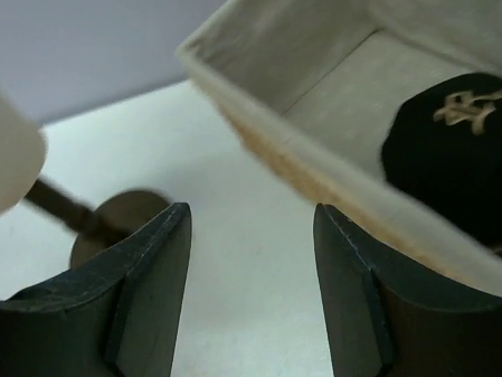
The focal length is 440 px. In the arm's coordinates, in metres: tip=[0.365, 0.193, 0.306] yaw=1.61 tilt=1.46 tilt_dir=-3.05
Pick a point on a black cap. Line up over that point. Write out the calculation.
Black cap: at (477, 152)
Going straight down, the gripper lands at: (380, 349)
Error right in the picture ≈ 0.104 m
Error up in the picture ≈ 0.109 m
Picture right, in the arm's axes = (cos(yaw), sin(yaw)) = (cos(1.61), sin(1.61)) = (-0.039, 0.999)
Picture up, in the arm's axes = (-sin(yaw), cos(yaw)) = (-0.999, -0.039)
Move = error right * picture right + error up * picture up = 0.104 * (-0.039, 0.999) + 0.109 * (-0.999, -0.039) = (-0.113, 0.100) m
Target = tip + move = (0.365, 0.193) + (-0.113, 0.100) = (0.252, 0.293) m
Length of the move = sqrt((-0.113)^2 + 0.100^2) = 0.151 m
Lined up to begin with (within 0.02 m)? 0.151 >= 0.02, so no
